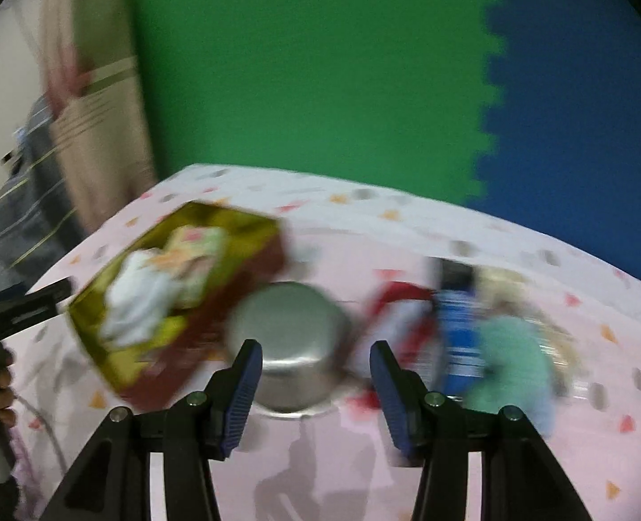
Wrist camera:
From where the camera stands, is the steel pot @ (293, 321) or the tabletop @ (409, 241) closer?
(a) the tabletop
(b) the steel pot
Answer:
b
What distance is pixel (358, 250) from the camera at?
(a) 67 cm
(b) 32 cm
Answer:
b
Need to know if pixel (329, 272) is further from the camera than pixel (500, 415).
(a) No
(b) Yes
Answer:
b
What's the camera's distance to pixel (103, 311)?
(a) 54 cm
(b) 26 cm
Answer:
b
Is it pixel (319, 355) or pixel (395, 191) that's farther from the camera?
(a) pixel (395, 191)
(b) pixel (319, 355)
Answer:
a
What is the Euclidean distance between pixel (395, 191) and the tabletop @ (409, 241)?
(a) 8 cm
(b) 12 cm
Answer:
b
